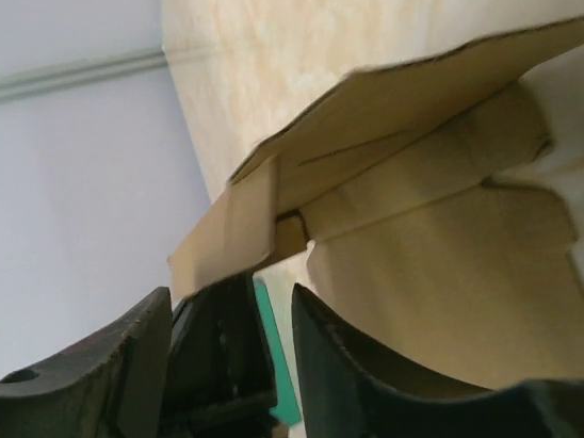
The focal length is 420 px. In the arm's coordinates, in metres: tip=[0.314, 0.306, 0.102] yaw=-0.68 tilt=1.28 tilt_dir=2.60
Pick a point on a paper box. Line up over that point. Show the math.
Paper box: at (440, 255)
Spot straight below the gripper: (441, 238)
Gap right in the picture ≈ 0.003 m
Gap up in the picture ≈ -0.007 m
Picture right, in the arm's axes = (cos(yaw), sin(yaw)) = (cos(-0.68), sin(-0.68)) = (0.778, -0.629)
Picture up, in the arm's axes = (-sin(yaw), cos(yaw)) = (0.629, 0.778)
Move = gap right × picture right + gap up × picture up = 0.003 × (0.778, -0.629) + (-0.007) × (0.629, 0.778) = (-0.002, -0.007) m
Goal = tip + move = (0.314, 0.306) + (-0.002, -0.007) = (0.312, 0.299) m
Length of the move = √((-0.002)² + (-0.007)²) = 0.007 m
Lined up before moving (within 0.02 m)? 0.007 < 0.02, so yes
